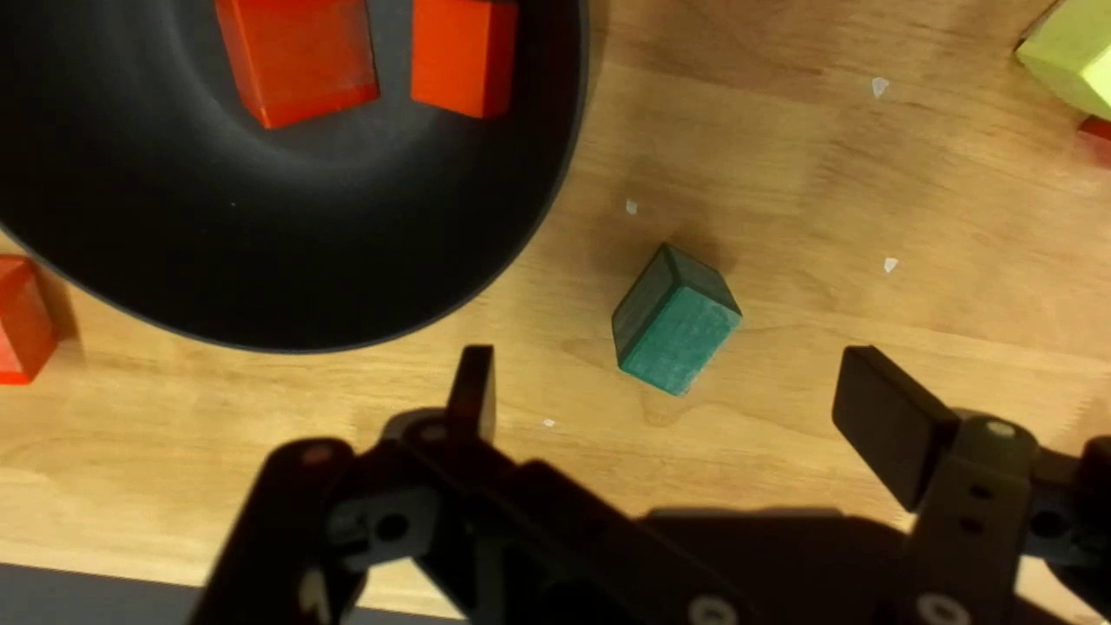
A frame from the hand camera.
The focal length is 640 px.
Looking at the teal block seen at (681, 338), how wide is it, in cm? roughly 4.1cm
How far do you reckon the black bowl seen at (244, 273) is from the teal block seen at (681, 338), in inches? roughly 5.8in
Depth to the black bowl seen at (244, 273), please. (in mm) roughly 209mm
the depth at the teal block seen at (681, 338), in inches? roughly 8.7in
